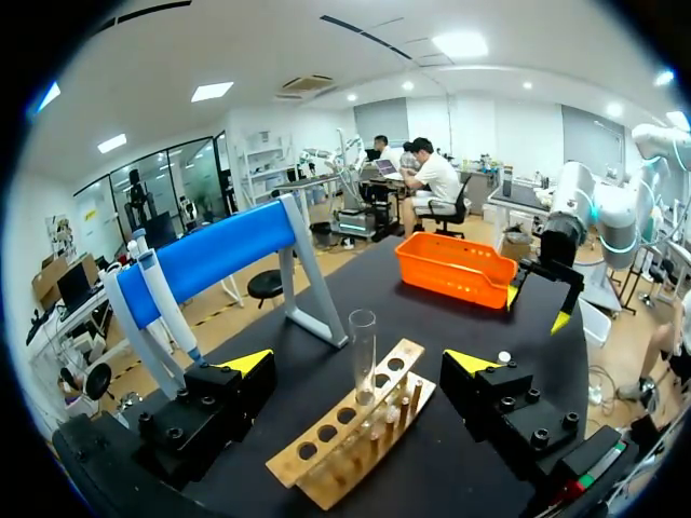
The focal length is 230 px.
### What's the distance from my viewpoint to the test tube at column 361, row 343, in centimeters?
About 17.5 centimeters.

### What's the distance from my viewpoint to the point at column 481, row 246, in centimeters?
About 53.4 centimeters.

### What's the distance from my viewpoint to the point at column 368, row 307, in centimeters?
About 50.6 centimeters.

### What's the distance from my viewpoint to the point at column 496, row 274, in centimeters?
About 52.4 centimeters.

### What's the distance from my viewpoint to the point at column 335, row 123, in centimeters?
About 519.0 centimeters.

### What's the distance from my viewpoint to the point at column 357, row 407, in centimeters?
About 21.7 centimeters.

